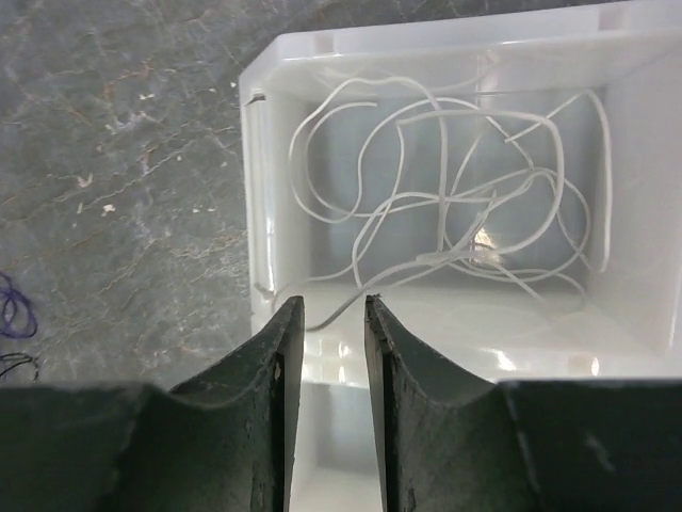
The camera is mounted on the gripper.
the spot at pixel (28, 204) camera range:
286 millimetres
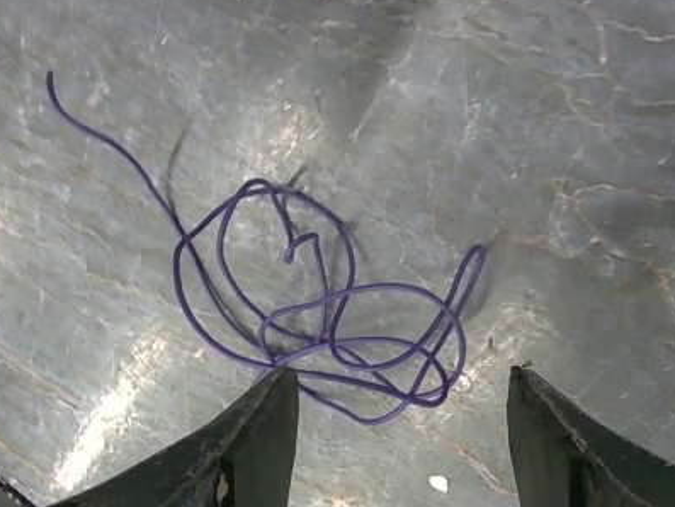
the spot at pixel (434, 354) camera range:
214 millimetres
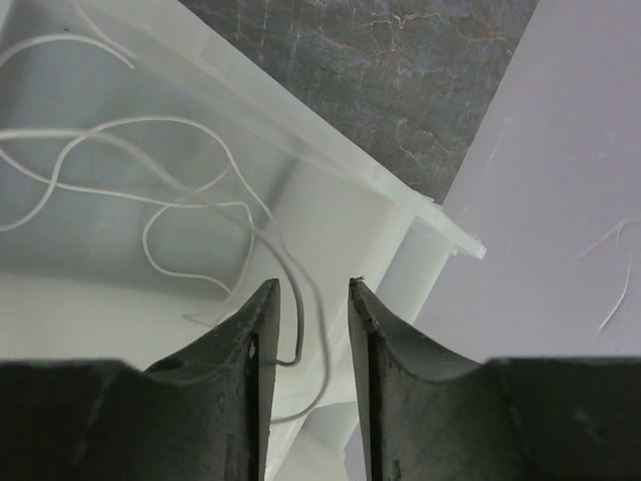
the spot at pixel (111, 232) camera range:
180 millimetres
